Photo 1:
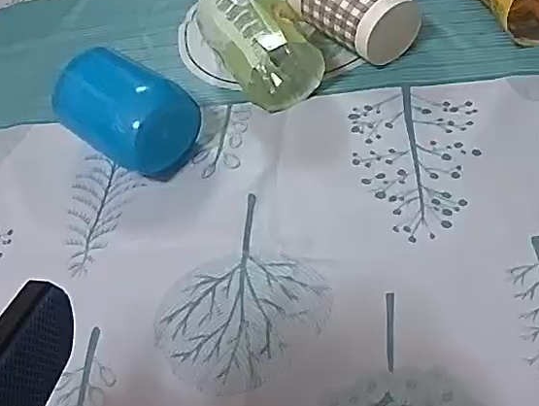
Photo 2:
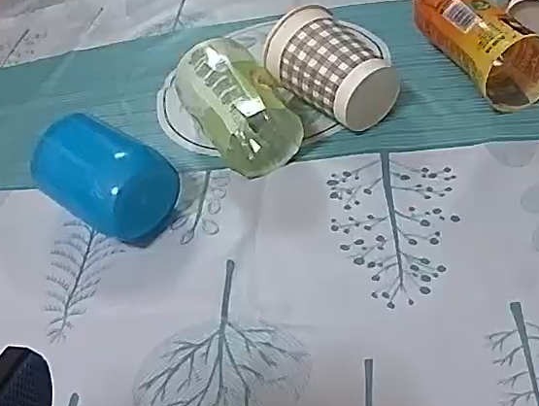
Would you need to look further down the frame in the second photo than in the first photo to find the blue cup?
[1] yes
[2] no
1
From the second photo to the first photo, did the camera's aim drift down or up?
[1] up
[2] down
2
